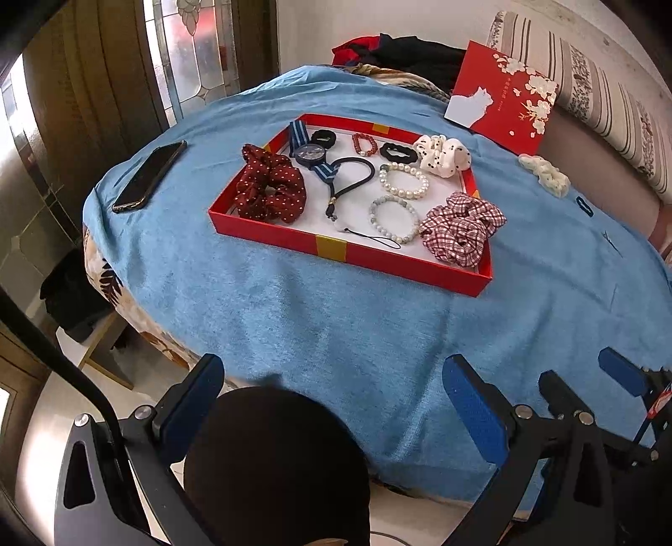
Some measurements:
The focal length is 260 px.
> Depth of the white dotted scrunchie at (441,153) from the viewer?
Depth: 11.0 in.
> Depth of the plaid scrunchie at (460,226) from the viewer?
Depth: 7.8 in.
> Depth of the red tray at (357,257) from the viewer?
Depth: 8.3 in.
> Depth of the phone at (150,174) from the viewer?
Depth: 11.6 in.
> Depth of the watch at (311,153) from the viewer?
Depth: 11.5 in.
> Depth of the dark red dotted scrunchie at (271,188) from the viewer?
Depth: 9.7 in.
